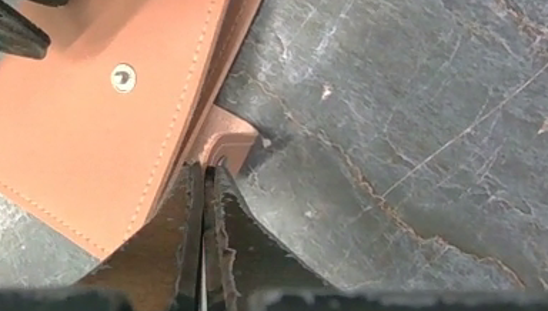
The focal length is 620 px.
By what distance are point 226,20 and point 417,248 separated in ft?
0.28

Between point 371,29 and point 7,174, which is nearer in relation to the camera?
point 371,29

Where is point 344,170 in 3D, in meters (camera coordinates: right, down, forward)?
(0.020, 0.004, 0.182)

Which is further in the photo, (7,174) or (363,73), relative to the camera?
(7,174)

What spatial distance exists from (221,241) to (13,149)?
0.426ft

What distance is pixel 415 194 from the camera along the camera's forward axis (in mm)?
177

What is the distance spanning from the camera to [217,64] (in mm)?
185

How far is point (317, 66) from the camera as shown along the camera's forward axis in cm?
18.0

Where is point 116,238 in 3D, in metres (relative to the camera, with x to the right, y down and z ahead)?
(-0.047, 0.025, 0.182)

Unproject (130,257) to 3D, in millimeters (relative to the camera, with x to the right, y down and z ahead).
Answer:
(-21, 15, 90)

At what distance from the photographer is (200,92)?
0.608 feet

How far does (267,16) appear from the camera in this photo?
0.18 m

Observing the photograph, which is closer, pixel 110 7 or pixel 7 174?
pixel 110 7

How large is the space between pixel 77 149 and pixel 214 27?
0.194ft

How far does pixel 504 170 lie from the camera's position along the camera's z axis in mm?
169

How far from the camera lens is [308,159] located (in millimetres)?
185

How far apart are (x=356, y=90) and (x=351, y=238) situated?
43 mm

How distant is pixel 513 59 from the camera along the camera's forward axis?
0.536 ft

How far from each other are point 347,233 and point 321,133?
30mm

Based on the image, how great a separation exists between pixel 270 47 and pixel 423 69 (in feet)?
0.14

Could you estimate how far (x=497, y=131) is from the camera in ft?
0.55
